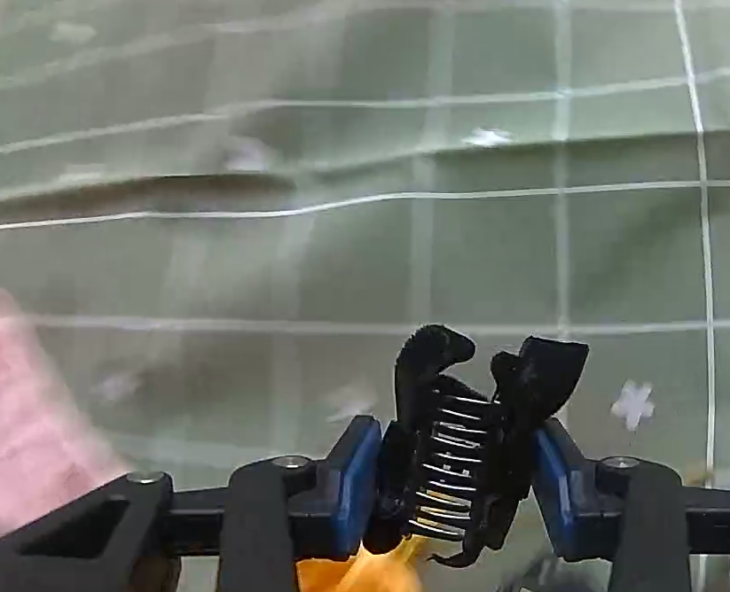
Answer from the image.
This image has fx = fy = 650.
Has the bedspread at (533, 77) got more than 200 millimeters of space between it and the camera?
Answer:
yep
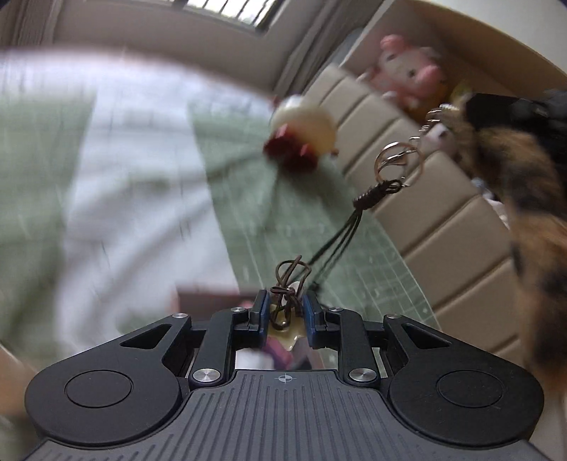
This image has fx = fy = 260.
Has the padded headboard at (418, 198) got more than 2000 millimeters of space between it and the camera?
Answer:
nope
